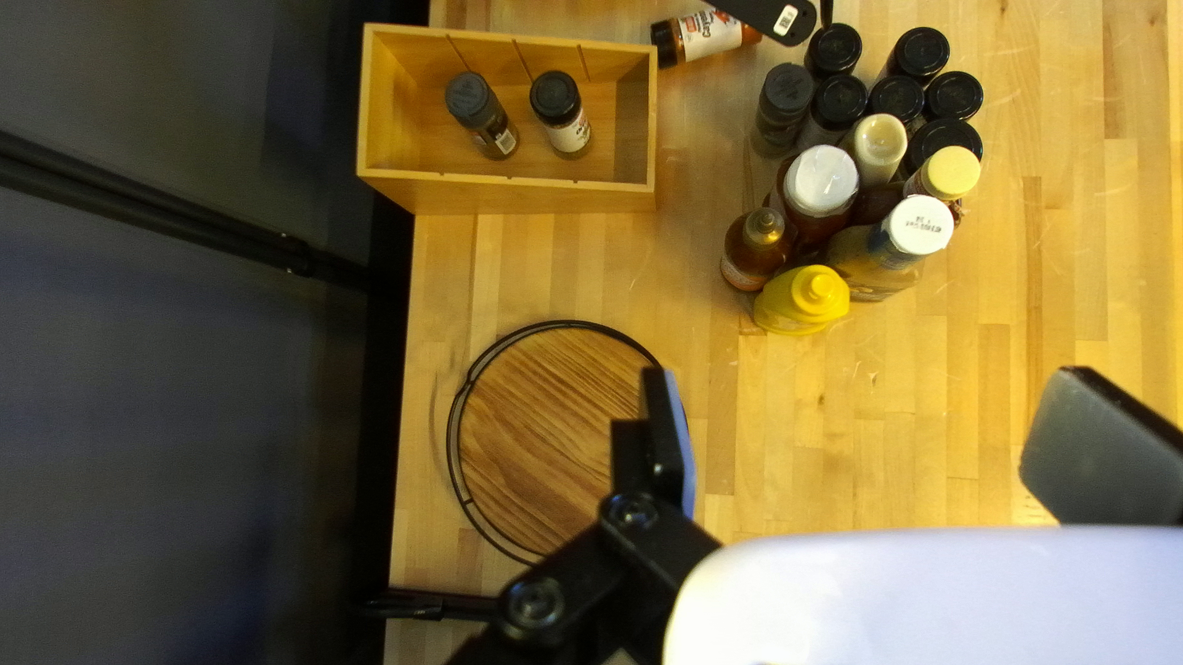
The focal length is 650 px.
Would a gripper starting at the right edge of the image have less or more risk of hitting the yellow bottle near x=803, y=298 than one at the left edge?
more
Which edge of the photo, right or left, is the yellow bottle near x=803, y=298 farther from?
left
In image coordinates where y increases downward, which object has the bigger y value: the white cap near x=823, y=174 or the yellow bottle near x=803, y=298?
the yellow bottle
